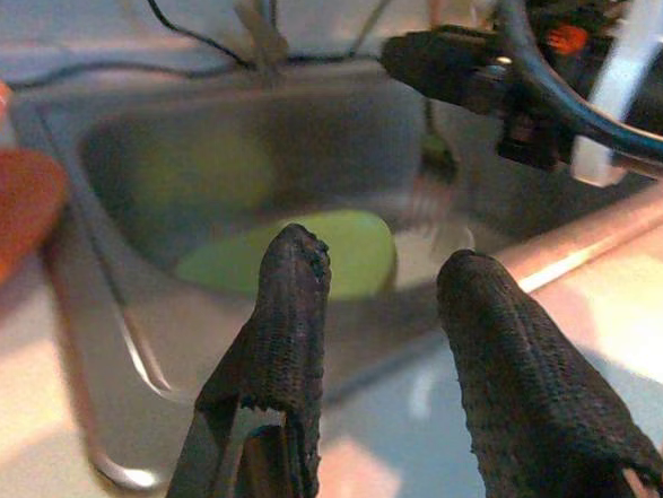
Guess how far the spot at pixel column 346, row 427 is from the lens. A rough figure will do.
15 cm
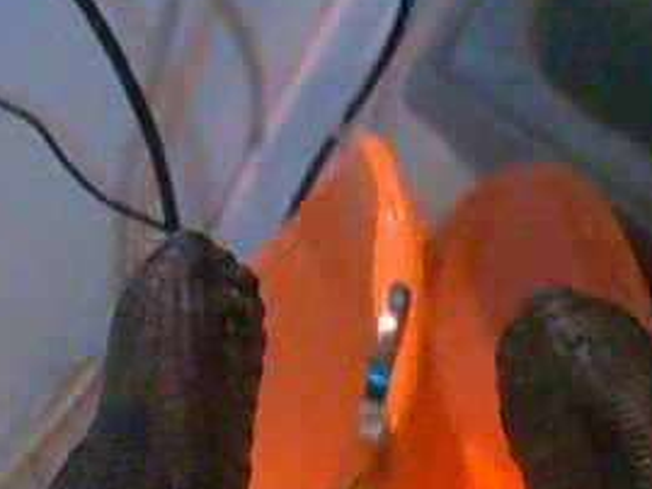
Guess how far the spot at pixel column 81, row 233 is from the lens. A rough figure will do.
49 cm
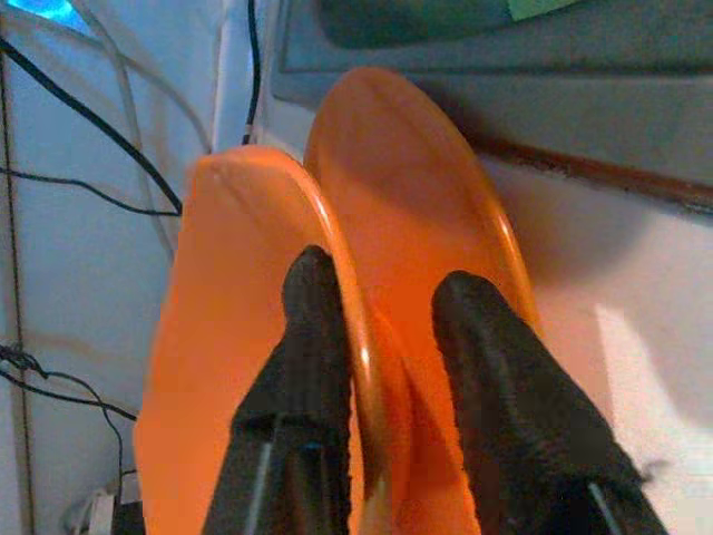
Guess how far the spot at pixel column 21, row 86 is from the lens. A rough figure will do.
33 cm
